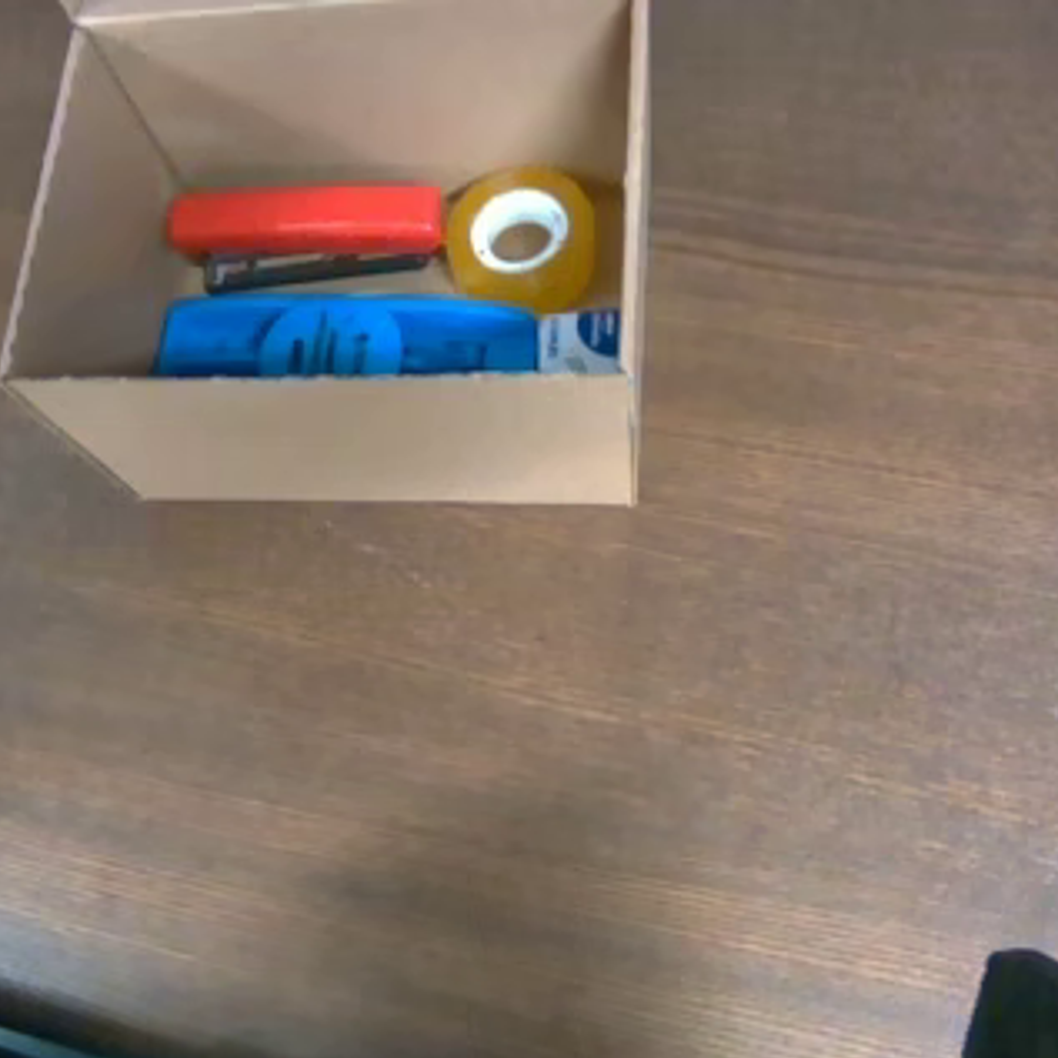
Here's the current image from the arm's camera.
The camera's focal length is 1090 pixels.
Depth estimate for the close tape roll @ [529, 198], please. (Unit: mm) Approximately 411 millimeters.
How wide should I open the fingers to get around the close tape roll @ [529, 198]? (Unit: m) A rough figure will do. Approximately 0.06 meters.
